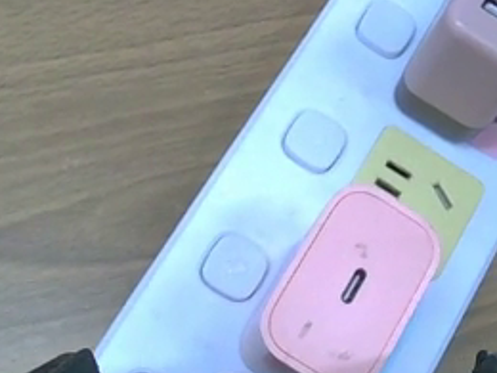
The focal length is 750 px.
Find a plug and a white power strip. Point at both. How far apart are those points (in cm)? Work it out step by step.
Plug: pixel (490, 37), depth ~ 17.0 cm
White power strip: pixel (302, 146), depth ~ 20.2 cm
Offset in the image plane ~ 4.7 cm
Depth offset = 20.2 - 17.0 = 3.2 cm
Total distance = sqrt(offset in the image plane**2 + depth offset**2) = sqrt(4.7**2 + 3.2**2) = 5.7 cm
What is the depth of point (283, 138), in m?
0.203
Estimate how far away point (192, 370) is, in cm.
18.5
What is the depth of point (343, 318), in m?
0.152
